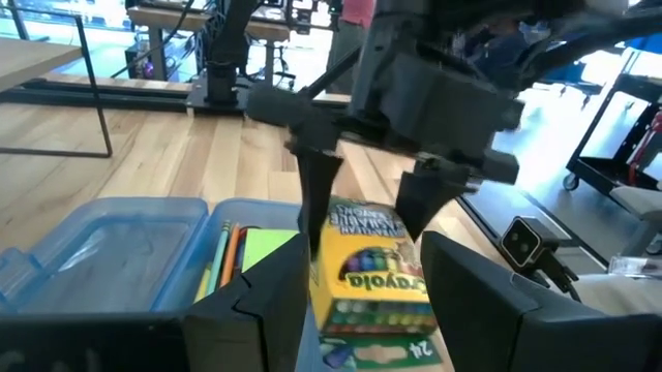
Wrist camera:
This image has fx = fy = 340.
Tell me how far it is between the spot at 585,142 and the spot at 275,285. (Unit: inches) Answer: 127.6
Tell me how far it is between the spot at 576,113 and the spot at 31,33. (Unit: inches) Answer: 230.3
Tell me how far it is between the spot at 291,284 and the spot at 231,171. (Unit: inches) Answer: 17.0
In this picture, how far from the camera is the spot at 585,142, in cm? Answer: 260.0
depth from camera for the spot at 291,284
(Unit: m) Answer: 0.078
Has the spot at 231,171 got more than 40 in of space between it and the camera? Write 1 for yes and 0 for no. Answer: 0
